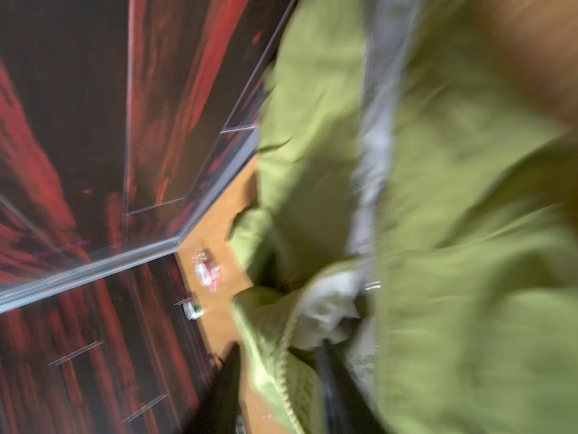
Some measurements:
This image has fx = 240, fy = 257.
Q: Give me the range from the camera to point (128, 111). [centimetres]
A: around 21.0 centimetres
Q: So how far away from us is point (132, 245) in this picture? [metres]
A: around 0.693 metres
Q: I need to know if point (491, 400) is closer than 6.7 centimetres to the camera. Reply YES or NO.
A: NO
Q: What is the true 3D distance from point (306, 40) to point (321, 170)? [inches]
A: around 3.4 inches
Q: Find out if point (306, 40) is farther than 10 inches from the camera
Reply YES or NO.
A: NO
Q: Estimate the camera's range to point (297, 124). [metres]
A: around 0.200 metres
